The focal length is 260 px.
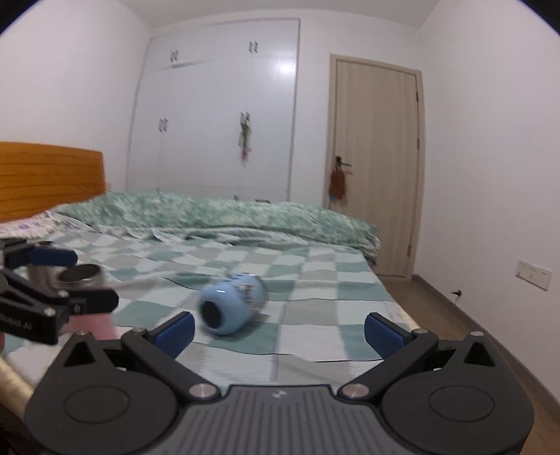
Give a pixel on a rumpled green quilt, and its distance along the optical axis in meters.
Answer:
[224,214], 1.126 meters

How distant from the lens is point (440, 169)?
1.791 metres

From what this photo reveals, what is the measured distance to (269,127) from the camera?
83.10 inches

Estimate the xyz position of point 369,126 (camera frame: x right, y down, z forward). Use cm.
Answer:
(77.2, -111.5, 202.4)

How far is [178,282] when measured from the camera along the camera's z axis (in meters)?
0.563

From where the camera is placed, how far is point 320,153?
2.122m

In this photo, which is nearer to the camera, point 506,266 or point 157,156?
point 506,266

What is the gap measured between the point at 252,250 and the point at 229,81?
198.7cm

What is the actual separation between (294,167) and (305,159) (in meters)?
0.116

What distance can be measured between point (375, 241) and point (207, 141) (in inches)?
70.74

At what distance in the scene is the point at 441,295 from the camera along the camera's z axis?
170.8cm

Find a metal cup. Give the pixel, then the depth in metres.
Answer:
(75, 277), 0.257 metres

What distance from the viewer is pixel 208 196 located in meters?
2.283

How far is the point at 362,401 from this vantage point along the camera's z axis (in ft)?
0.179

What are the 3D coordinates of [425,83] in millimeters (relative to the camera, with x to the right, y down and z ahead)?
(1381, -1634, 1848)

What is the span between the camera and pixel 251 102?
2072mm

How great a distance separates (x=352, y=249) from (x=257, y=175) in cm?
142.3

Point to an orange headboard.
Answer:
(49, 177)

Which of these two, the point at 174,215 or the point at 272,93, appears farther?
the point at 272,93

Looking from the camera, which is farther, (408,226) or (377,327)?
(408,226)
